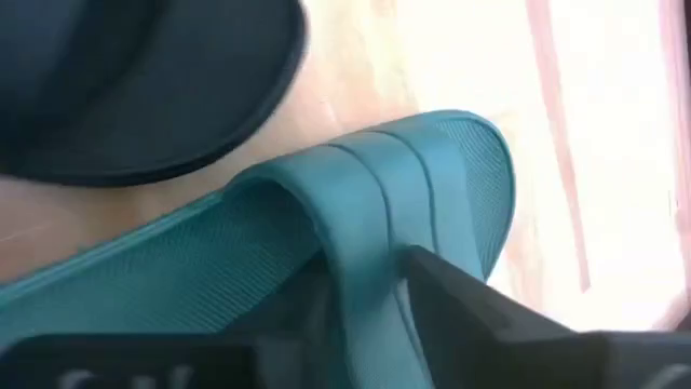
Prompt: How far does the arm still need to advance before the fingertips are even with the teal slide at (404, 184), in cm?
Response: 0.8

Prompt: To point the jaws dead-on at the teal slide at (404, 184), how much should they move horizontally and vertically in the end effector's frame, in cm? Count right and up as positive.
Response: [0.9, 2.1]

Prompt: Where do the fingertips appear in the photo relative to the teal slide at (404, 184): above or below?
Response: below

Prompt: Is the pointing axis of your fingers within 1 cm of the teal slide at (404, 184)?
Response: no

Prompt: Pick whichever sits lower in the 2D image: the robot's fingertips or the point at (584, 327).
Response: the point at (584, 327)

